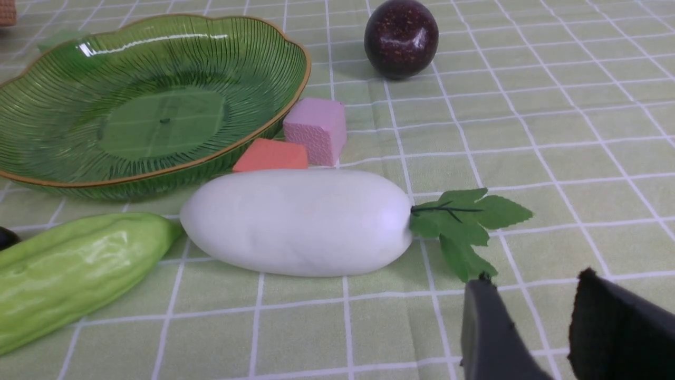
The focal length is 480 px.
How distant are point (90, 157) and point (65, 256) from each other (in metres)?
0.150

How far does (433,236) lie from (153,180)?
0.180m

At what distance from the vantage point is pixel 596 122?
361 mm

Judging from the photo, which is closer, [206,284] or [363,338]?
[363,338]

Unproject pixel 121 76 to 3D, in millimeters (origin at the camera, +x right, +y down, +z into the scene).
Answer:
(-207, -112, 440)

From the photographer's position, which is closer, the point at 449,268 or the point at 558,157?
the point at 449,268

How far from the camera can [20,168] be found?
0.339 m

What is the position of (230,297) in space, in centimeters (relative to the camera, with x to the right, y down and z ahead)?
(-6.5, 5.5, 26.7)

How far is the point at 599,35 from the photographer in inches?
18.07

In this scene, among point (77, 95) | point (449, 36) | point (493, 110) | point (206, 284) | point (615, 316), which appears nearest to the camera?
point (615, 316)

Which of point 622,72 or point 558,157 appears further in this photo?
point 622,72

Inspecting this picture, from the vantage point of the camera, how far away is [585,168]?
0.325 metres

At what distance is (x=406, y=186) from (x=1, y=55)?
18.58 inches

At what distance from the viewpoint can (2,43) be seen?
533mm

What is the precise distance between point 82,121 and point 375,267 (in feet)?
0.968

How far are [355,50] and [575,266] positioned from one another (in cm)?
29.7

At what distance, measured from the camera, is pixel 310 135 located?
13.04 inches

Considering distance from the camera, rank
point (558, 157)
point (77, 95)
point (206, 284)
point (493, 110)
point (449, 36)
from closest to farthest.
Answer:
point (206, 284) < point (558, 157) < point (493, 110) < point (77, 95) < point (449, 36)

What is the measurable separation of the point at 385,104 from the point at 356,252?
0.608ft

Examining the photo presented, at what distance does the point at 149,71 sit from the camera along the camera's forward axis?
17.67 inches

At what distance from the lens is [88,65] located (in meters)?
0.432

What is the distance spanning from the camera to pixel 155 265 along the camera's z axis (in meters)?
0.273

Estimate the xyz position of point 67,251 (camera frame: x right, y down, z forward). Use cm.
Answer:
(-14.0, 2.6, 24.1)
